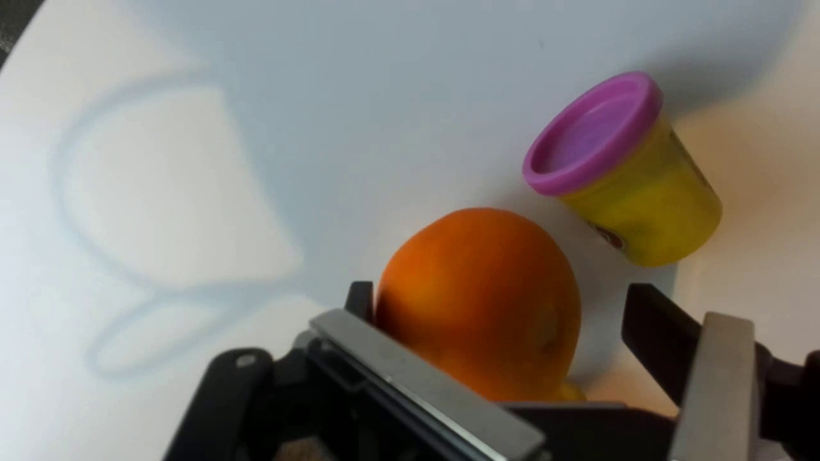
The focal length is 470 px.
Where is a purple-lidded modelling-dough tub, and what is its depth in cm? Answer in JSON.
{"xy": [641, 185], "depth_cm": 14.7}
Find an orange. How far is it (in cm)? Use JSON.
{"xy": [481, 275], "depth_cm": 14.7}
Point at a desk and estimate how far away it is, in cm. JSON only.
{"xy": [185, 166], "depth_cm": 20.5}
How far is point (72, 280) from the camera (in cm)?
22.5
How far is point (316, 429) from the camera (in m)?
0.113
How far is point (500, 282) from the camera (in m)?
0.147
